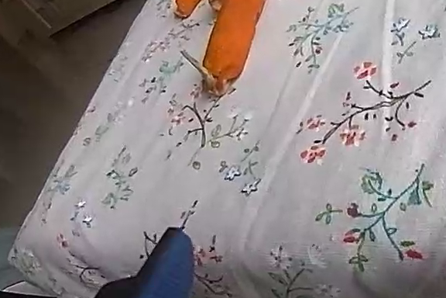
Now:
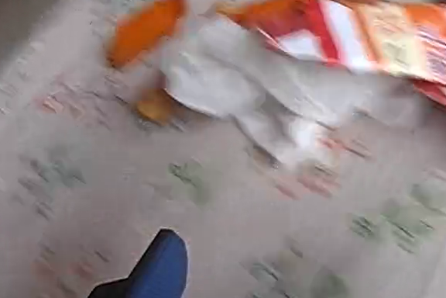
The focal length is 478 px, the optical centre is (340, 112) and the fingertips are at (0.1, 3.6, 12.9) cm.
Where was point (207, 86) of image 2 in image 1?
out of view
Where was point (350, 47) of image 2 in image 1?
out of view
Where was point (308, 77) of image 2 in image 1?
out of view
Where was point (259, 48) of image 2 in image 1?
out of view
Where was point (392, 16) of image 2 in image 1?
out of view
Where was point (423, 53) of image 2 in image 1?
out of view
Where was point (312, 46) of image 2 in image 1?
out of view
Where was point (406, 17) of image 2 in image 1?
out of view
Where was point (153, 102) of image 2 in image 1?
[213, 12]
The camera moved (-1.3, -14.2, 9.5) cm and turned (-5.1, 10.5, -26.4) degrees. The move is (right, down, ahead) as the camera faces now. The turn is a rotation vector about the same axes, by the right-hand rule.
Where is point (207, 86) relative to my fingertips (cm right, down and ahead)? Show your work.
Same point in image 1: out of view, so can't triangulate
Depth ≈ 17.3 cm
Right of the camera ≈ -5.0 cm
Down from the camera ≈ -1.0 cm
Offset = (right, down, depth) - fingertips = (-5.0, -1.0, 17.3) - (0.1, 3.6, 12.9) = (-5.1, -4.6, 4.4) cm
If I closed now, would that point be between the fingertips? no
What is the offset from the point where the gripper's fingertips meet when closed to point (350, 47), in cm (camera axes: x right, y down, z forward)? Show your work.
Same point in image 1: out of view, so can't triangulate
Depth ≈ 16.4 cm
Right of the camera = (x - centre x) * depth / focal length = (350 - 340) * 16.4 / 478 = 0.3 cm
Down from the camera = (y - centre y) * depth / focal length = (47 - 112) * 16.4 / 478 = -2.2 cm
Offset = (right, down, depth) - fingertips = (0.3, -2.2, 16.4) - (0.1, 3.6, 12.9) = (0.2, -5.8, 3.5) cm
If I closed now, would that point be between the fingertips? no
